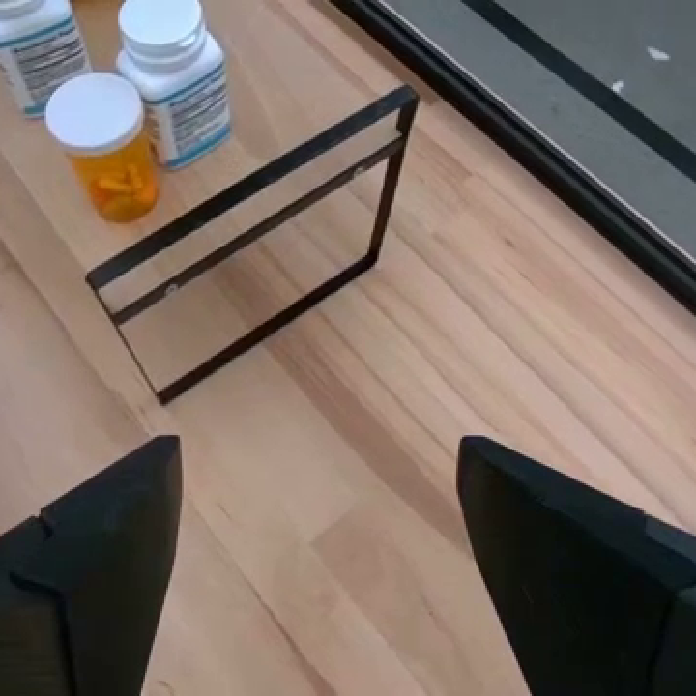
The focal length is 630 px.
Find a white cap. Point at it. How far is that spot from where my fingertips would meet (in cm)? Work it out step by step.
Where the fingertips would meet: pixel (329, 460), depth ≈ 10.9 cm
White cap: pixel (93, 113), depth ≈ 29.4 cm
Forward = object depth - fingertip depth = 29.4 - 10.9 = 18.5 cm
Right of the fingertips ≈ -9.2 cm
Down from the fingertips ≈ -13.1 cm
Distance = √(forward² + right² + down²) = √(18.5² + (-9.2)² + (-13.1)²) = 24.5 cm
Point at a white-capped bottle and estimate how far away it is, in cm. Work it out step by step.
Position in the image: (171, 58)
Opposite edges: (140, 90), (223, 52)
Size in the image = √((223 - 140)² + (90 - 52)²) = 91 px
Physical size ≈ 4.5 cm
Depth = focal length · physical size / size in the image = 630 · 4.5 / 91 = 31.2 cm
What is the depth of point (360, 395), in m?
0.463
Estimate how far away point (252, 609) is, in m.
0.409
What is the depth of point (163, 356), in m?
0.477
